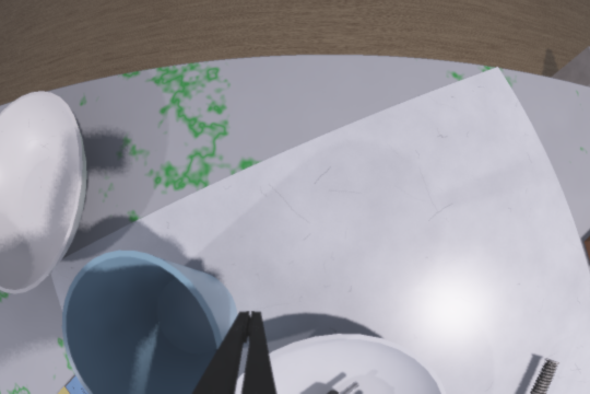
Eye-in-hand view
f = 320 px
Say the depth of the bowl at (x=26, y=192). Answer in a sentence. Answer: I'd estimate 23.2 centimeters.
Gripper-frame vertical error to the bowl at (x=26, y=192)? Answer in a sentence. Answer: The bowl at (x=26, y=192) is 3.8 centimeters up.
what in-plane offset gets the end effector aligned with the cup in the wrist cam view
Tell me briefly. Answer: Approximately 8.3 centimeters to the left and 4.5 centimeters down.
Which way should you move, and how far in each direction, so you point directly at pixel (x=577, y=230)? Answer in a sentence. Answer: 27.8 centimeters to the right and 0.8 centimeters up should do it.
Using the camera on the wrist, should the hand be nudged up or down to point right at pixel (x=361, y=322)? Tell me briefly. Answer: Down, toward pixel (x=361, y=322).
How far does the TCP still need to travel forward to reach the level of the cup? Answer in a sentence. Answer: I'd say 5.1 centimeters.
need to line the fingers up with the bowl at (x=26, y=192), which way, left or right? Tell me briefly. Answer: The bowl at (x=26, y=192)? left.
